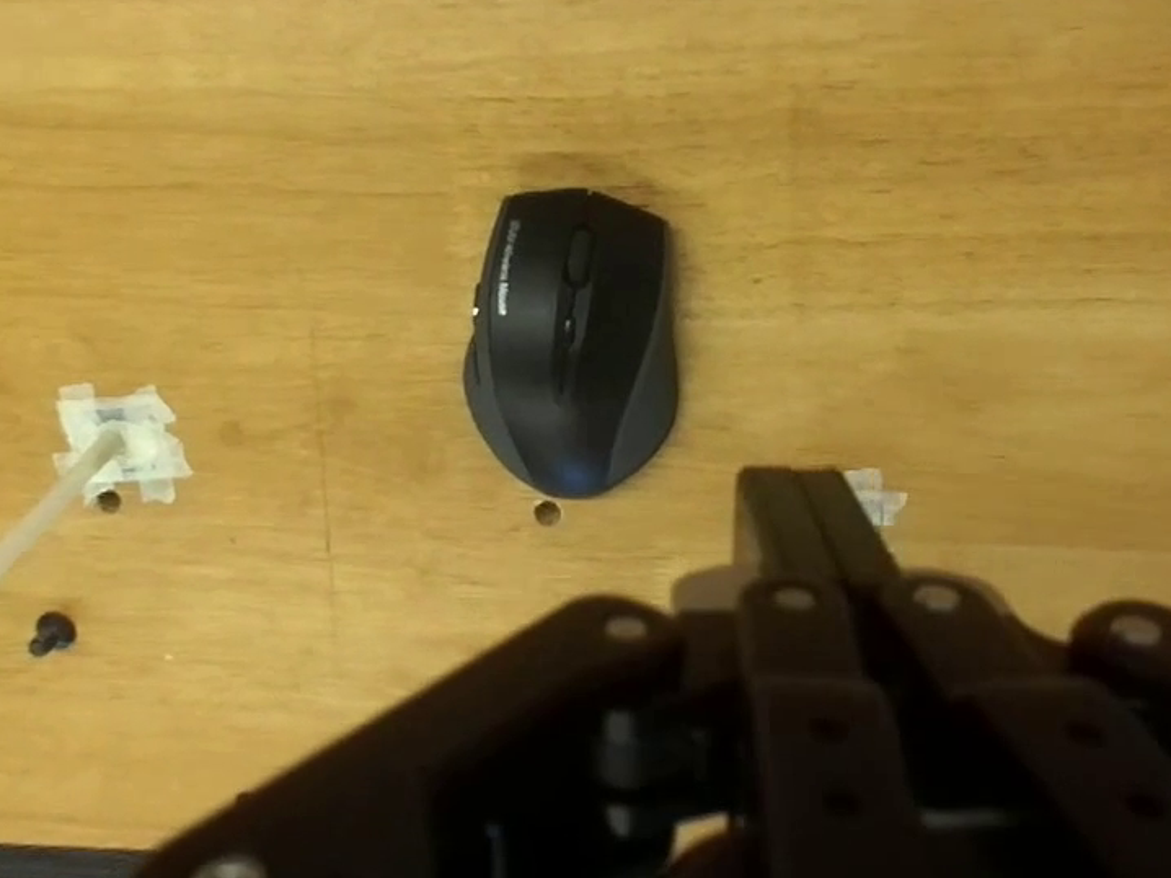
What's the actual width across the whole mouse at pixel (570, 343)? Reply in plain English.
Around 67 millimeters across.
